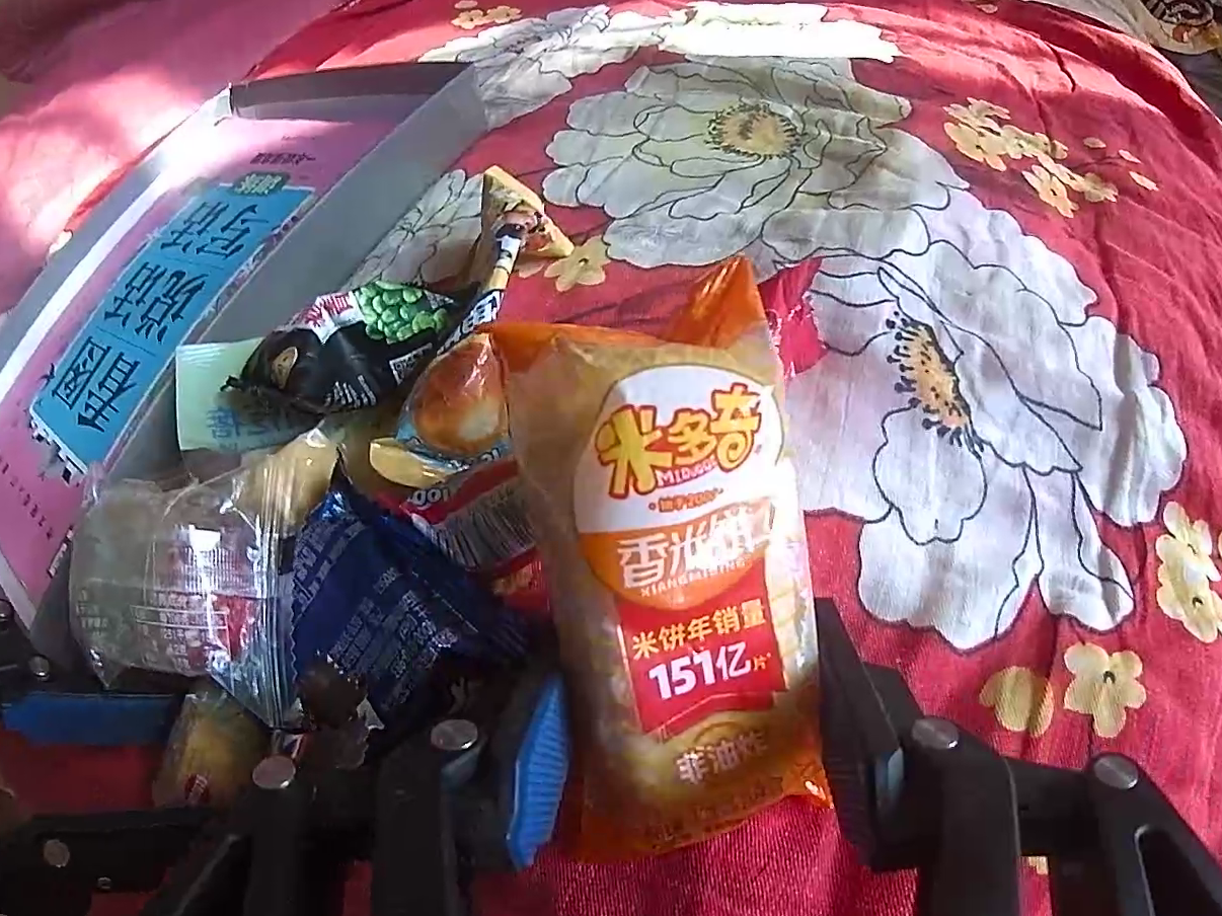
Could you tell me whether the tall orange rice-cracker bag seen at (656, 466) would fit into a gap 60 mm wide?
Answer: yes
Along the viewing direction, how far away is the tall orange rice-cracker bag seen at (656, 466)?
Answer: 87 mm
